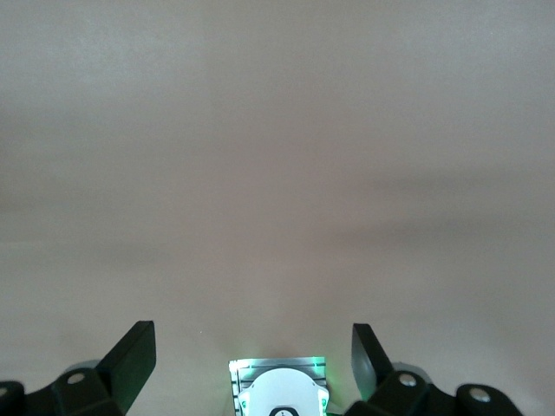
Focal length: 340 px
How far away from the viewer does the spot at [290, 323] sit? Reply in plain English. 0.638 meters, roughly.
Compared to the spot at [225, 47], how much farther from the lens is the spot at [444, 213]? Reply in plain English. Estimated 0.085 meters.
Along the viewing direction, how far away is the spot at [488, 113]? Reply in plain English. 0.521 meters or so.
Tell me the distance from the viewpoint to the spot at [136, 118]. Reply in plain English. Roughly 0.517 meters from the viewpoint.
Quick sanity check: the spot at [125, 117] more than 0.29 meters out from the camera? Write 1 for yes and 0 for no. 1
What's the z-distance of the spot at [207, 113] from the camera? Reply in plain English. 0.516 meters from the camera.
